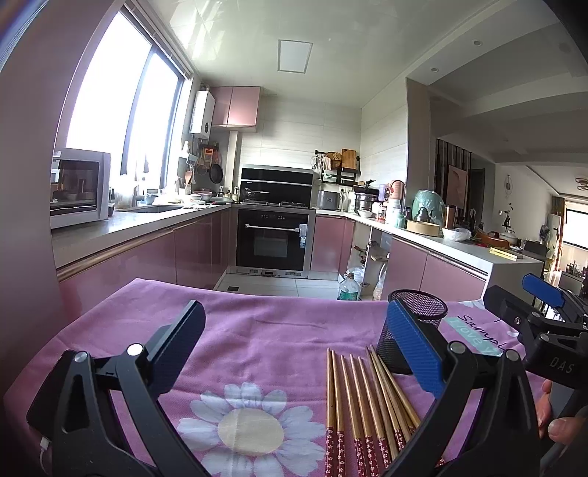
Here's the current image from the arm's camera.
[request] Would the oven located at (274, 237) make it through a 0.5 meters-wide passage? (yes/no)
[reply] No
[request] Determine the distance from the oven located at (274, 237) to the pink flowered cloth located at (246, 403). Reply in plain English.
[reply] It's about 2.21 meters.
